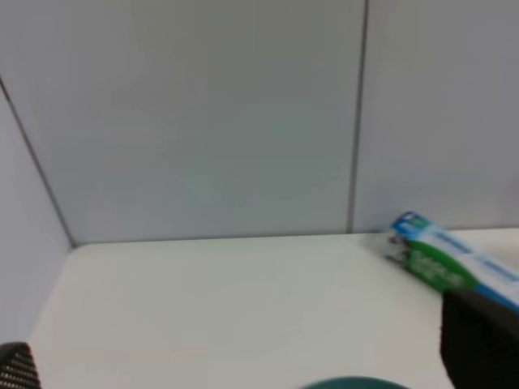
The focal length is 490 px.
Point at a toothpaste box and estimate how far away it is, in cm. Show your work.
Location: (454, 262)
Opposite edges: (441, 291), (468, 246)
Apparent size = sqrt((468 - 441)**2 + (291 - 246)**2) = 52 px
Real size ~ 6.4 cm
Distance = focal length * real size / apparent size = 490 * 6.4 / 52 = 60.3 cm
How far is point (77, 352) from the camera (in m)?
0.567
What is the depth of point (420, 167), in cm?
62.2
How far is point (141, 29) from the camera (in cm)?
51.2
